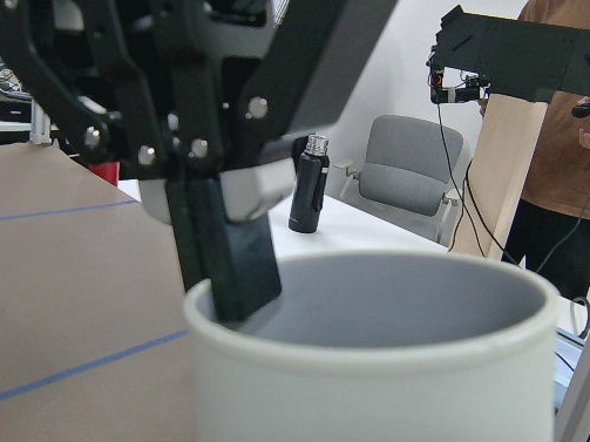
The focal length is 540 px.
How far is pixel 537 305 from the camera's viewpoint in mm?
128

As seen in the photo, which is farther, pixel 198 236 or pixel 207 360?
pixel 198 236

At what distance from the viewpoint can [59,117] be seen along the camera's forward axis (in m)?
0.159

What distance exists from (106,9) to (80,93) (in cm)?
3.0

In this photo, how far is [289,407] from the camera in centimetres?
9.8

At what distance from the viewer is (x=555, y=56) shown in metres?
1.022

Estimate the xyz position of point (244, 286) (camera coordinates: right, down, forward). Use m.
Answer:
(-0.014, 0.018, 0.153)

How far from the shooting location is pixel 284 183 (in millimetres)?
152

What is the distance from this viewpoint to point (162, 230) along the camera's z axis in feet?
2.998

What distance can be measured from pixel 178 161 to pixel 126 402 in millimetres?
435

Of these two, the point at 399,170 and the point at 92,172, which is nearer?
the point at 92,172

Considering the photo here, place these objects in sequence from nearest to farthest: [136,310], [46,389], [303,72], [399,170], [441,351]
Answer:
[441,351] < [303,72] < [46,389] < [136,310] < [399,170]

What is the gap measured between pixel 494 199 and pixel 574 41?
350 millimetres

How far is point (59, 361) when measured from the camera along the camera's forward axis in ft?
1.842

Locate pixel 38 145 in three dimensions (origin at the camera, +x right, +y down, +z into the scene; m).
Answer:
(-0.583, -0.171, 1.247)

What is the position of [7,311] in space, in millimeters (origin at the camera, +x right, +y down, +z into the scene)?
(-325, 102, 628)

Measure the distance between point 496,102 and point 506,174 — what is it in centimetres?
15.3

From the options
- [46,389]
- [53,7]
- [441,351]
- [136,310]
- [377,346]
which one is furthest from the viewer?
[136,310]

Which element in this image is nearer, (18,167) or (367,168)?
(18,167)

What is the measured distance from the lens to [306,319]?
0.573 ft

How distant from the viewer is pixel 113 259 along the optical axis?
31.11 inches

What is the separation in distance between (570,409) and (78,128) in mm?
500

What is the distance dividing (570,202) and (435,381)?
4.963ft
